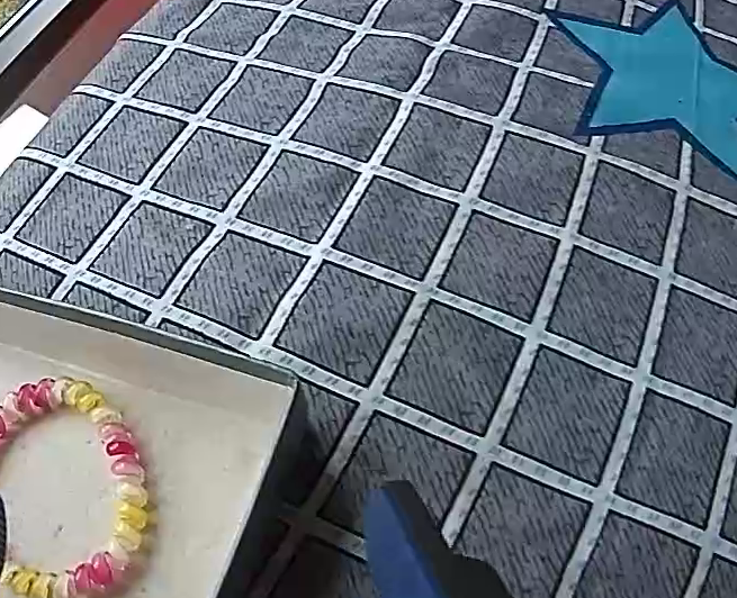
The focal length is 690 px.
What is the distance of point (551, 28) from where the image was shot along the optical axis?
1.031ft

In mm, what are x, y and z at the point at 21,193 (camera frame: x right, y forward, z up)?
(-142, 259, 45)

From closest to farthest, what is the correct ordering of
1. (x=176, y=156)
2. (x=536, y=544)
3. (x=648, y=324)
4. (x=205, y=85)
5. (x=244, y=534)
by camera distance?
(x=244, y=534) < (x=536, y=544) < (x=648, y=324) < (x=176, y=156) < (x=205, y=85)

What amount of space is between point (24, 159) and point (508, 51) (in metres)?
0.224

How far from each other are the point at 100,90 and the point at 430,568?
27.3 cm

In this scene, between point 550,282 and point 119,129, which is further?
point 119,129

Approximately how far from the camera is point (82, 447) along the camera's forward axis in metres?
0.199

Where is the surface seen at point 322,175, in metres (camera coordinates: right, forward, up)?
(-0.017, 0.261, 0.047)

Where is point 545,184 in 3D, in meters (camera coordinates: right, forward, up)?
(0.069, 0.258, 0.043)

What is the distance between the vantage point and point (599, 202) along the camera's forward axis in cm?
25.4

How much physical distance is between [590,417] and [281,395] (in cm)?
9.8

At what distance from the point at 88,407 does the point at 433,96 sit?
0.614 feet

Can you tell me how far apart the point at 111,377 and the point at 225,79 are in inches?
5.99

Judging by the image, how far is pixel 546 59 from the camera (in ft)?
0.984

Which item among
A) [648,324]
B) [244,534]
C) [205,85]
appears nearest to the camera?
[244,534]

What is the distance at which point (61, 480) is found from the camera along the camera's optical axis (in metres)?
0.192

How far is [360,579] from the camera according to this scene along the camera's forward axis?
0.184m

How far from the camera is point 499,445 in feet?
0.676

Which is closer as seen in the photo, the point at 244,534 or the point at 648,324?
the point at 244,534

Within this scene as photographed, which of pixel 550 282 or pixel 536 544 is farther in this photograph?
pixel 550 282

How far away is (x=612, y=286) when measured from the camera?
0.235 m

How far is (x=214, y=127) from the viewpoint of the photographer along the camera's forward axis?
0.279 meters

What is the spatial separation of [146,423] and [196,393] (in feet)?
0.062
